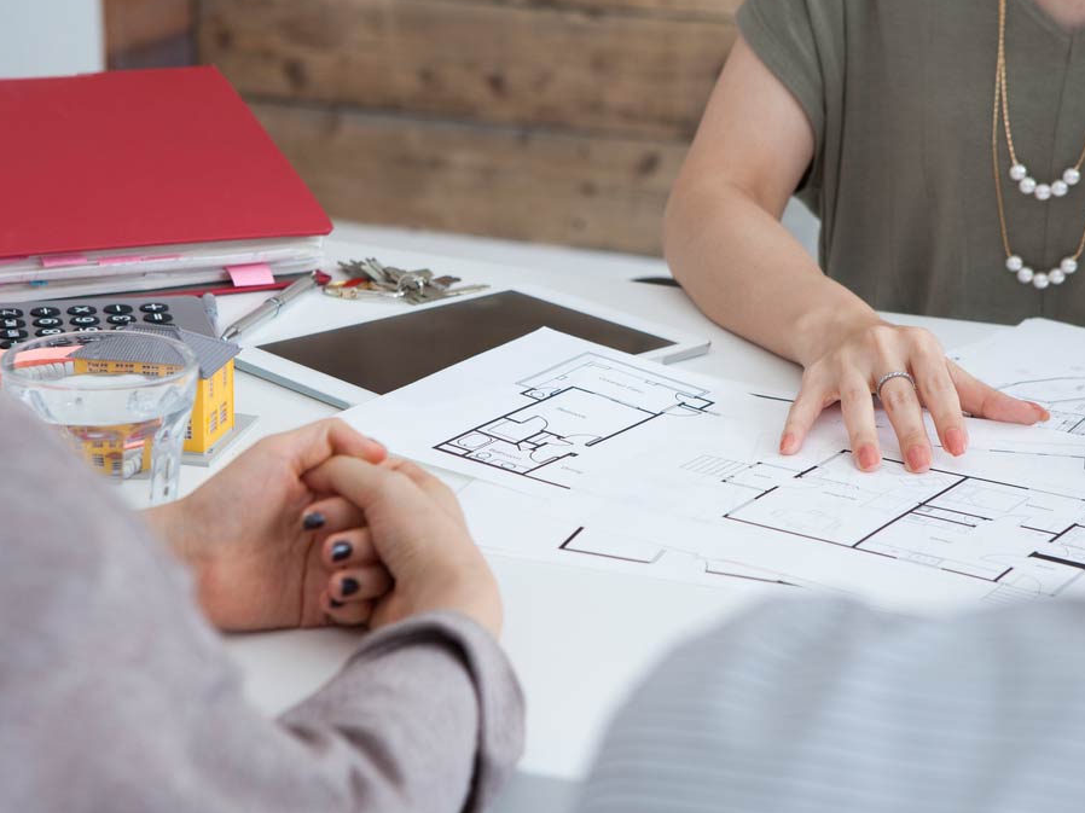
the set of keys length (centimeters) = 11
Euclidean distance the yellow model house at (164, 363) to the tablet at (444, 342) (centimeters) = 24
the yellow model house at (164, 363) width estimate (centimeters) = 9
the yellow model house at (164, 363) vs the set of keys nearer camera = yellow model house
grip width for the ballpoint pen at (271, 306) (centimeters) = 1
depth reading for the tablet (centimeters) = 146
